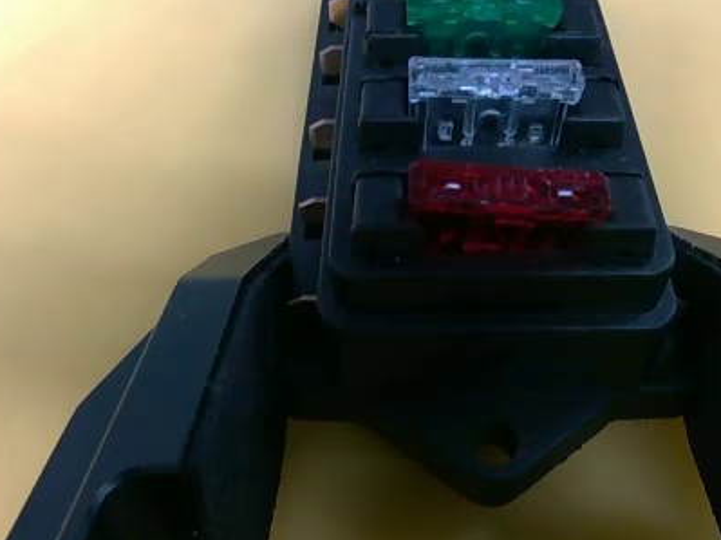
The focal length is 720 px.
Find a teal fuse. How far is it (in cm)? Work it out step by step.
Position in the image: (463, 18)
Endpoints: (406, 18), (556, 22)
Size in the image = sqrt((556 - 406)^2 + (22 - 18)^2) = 150 px
Actual size: about 2.1 cm
Depth = focal length * actual size / size in the image = 720 * 2.1 / 150 = 10.1 cm
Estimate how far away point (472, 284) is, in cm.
7.5
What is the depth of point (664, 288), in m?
0.076
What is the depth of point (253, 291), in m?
0.074
